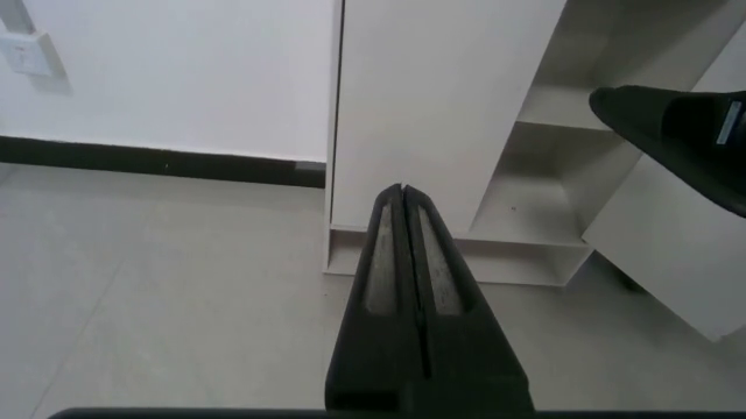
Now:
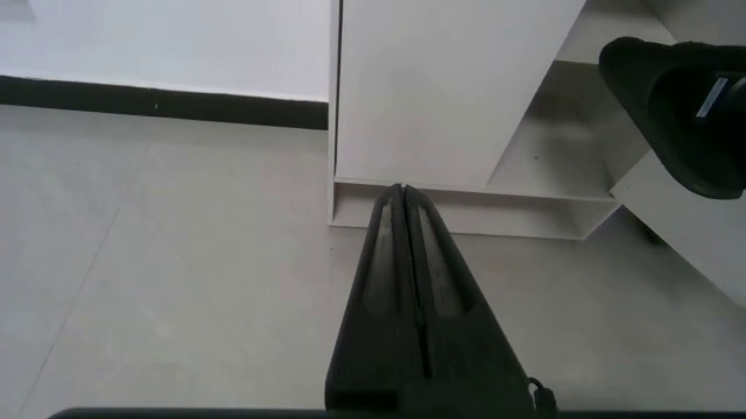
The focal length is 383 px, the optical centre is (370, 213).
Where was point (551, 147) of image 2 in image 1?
[527, 199]
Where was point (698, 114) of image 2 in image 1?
moved
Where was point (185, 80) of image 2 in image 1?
[196, 143]
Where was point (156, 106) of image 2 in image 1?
[167, 166]
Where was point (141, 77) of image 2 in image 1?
[156, 140]
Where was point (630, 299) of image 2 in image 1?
[613, 343]
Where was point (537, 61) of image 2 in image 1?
[503, 120]
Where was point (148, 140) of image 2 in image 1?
[157, 196]
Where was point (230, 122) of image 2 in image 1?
[233, 181]
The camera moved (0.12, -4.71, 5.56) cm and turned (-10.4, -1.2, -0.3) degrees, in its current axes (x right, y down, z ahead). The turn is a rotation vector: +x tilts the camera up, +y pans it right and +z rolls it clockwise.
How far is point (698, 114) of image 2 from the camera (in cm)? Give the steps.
In image 1: it moved, so can't triangulate
Depth by eye ≈ 37.4 cm
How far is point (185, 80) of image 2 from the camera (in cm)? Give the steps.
In image 1: (196, 143)
Lens distortion: small
Without the rotation = (196, 143) rotated by (10.4, 1.2, 0.3) degrees = (197, 68)
Parallax in x = 197 - 185 = 12 px
Pixels from centre = 197 - 370 = -173 px
Depth = (focal length · move right - pixels from centre · move ahead) / parallax = (383 · 0.12 - (-173) · 5.56) / 12 = (45.96 - (-961.88)) / 12 = 1007.84 / 12 = 84.0 cm
